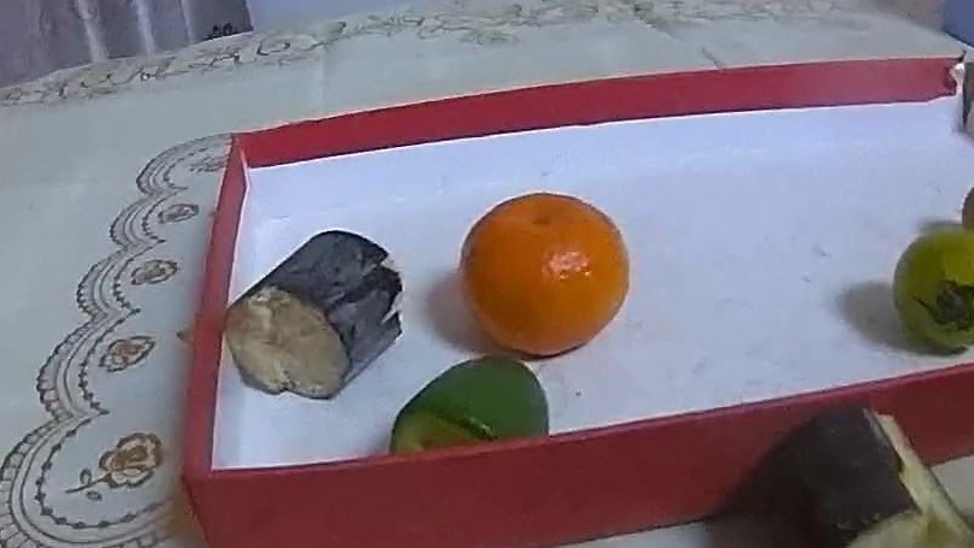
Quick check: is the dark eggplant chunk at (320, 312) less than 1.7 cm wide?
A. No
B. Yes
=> A
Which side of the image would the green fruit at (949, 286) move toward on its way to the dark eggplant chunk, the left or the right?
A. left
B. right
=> A
